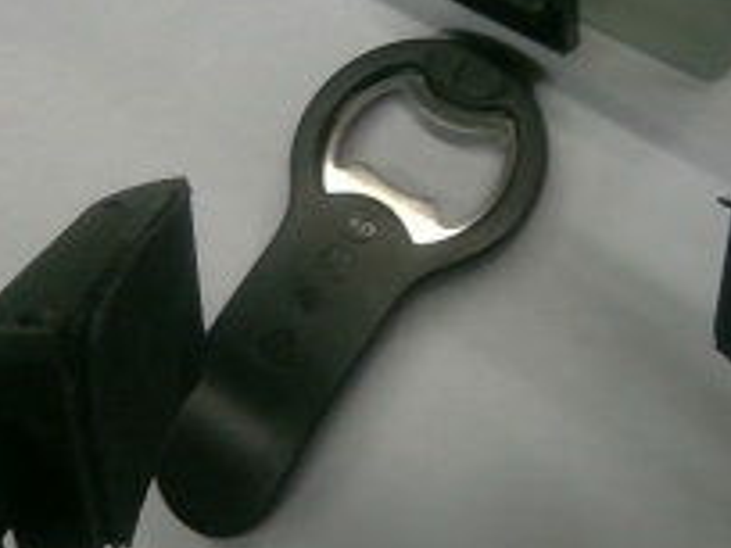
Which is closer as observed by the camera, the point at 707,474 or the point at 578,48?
the point at 707,474

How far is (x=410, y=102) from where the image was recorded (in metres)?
0.15

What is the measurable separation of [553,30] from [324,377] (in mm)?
71

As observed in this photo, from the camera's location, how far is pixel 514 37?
0.473 feet

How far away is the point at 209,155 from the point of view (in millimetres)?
156

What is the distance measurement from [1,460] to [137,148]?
10.0 centimetres

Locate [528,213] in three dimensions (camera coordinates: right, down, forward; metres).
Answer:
(0.029, -0.011, 0.135)

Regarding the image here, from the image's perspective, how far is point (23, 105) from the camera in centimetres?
17.3

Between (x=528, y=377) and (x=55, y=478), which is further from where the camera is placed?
(x=528, y=377)

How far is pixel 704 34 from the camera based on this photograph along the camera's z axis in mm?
119

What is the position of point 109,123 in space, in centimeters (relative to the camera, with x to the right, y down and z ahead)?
(-5.4, -3.2, 16.5)

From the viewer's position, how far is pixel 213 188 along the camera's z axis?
6.09 inches

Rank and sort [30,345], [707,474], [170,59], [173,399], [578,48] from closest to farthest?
[30,345] < [173,399] < [707,474] < [578,48] < [170,59]

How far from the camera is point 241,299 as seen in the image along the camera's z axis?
0.444 feet

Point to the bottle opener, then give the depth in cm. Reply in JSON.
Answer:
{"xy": [352, 302], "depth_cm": 13.2}

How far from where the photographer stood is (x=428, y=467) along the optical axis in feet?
0.43

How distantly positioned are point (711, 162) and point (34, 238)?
0.13 m
